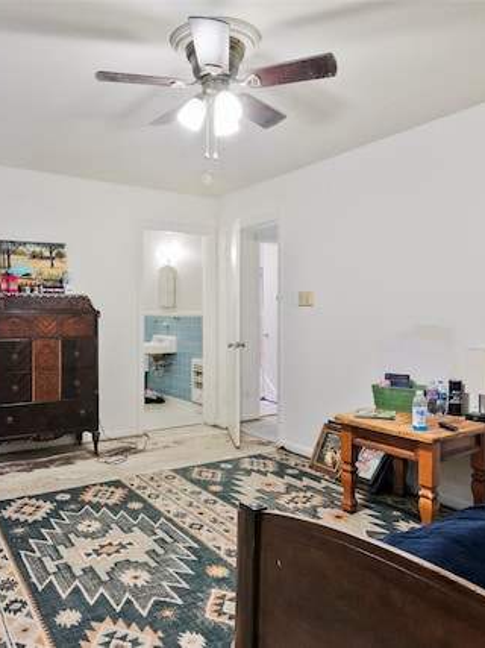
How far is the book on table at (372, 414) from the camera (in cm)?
307.0
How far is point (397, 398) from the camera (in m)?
3.205
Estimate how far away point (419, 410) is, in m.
2.707
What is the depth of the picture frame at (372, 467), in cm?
332.0
